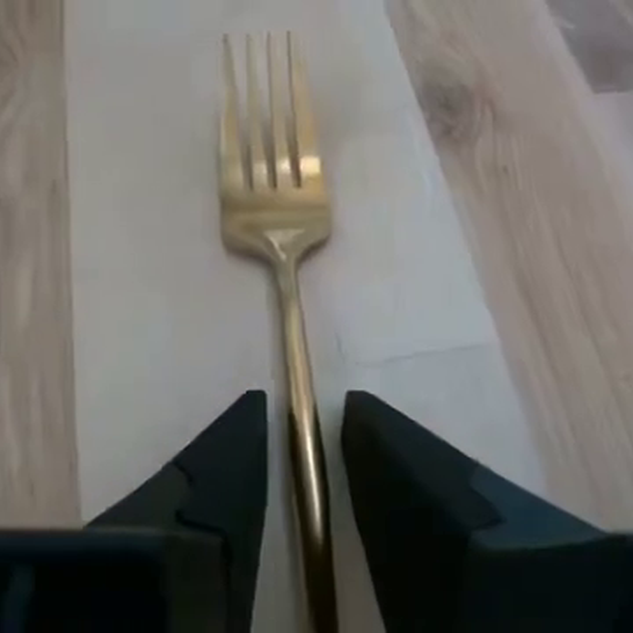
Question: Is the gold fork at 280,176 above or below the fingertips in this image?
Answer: In the image, the gold fork at 280,176 is above the fingertips.

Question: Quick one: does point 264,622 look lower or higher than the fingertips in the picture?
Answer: Point 264,622 is lower in the picture.

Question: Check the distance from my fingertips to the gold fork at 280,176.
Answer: The gap is 0.048 meters.

